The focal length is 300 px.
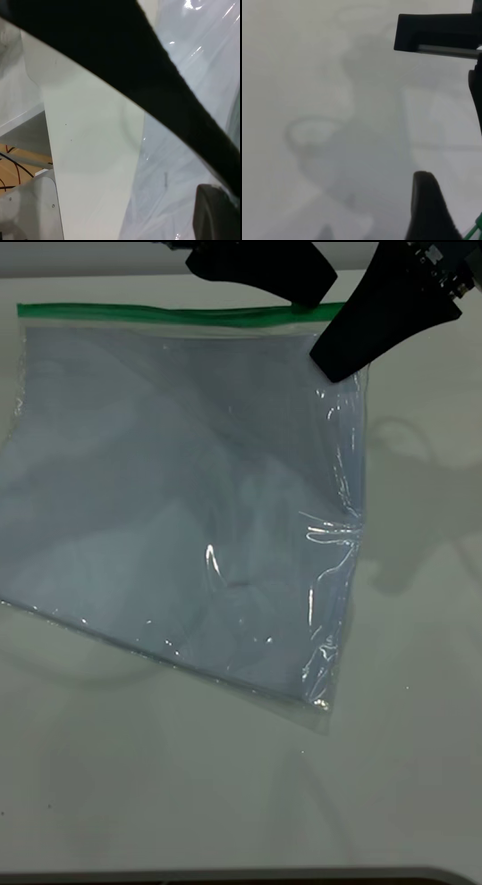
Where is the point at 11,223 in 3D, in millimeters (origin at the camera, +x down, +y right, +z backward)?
(267, -279, -771)

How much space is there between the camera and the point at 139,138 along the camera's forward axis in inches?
13.30

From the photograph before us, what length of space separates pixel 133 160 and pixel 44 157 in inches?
45.40

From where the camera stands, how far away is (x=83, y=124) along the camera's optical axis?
388 millimetres

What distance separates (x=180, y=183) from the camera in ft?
0.98

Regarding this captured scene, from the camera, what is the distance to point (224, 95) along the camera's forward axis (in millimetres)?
301

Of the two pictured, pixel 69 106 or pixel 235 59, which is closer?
pixel 235 59

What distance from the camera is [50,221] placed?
71.0 cm

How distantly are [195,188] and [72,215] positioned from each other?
152mm

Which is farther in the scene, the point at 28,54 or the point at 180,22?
the point at 28,54

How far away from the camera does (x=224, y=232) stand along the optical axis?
9.0 cm

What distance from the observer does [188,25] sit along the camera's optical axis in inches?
13.61

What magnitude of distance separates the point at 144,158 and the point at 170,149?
3.1 centimetres

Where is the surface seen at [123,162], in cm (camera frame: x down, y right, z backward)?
(4.8, 0.4, -34.0)

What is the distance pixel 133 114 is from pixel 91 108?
0.07m

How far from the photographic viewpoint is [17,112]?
1.00 metres

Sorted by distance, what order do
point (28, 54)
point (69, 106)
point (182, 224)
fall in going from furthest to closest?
point (28, 54) → point (69, 106) → point (182, 224)

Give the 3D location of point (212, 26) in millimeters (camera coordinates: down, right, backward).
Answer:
(-98, 97, -330)

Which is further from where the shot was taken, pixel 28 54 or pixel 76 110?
pixel 28 54

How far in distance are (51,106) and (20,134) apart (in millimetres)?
675

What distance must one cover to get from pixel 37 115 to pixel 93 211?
0.67 meters

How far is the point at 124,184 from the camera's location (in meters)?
0.33

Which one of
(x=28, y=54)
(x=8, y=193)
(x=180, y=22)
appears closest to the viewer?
(x=180, y=22)
